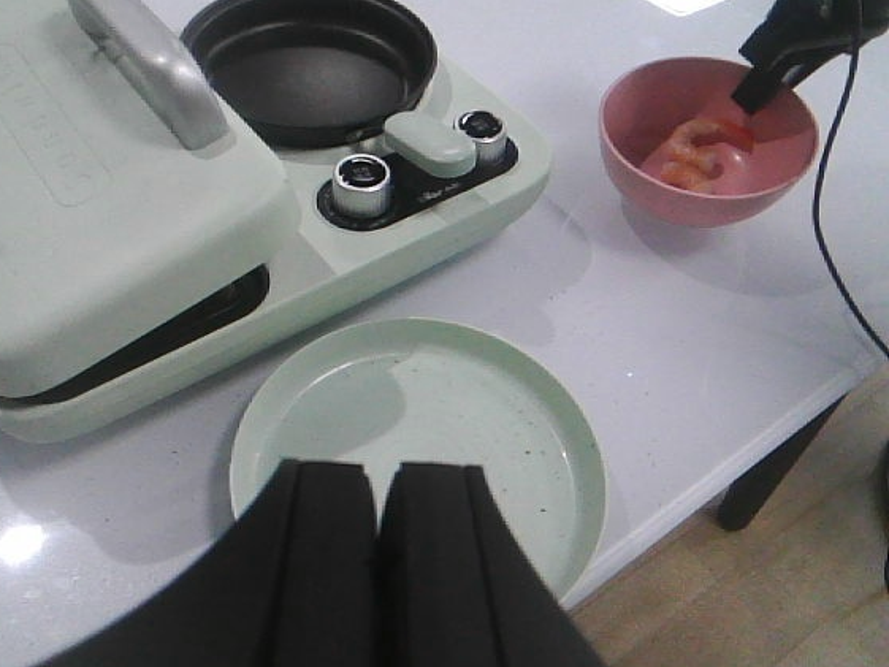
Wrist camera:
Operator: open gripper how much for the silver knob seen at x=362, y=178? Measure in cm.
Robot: Around 3.2 cm across.
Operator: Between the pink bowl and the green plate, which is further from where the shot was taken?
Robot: That's the pink bowl.
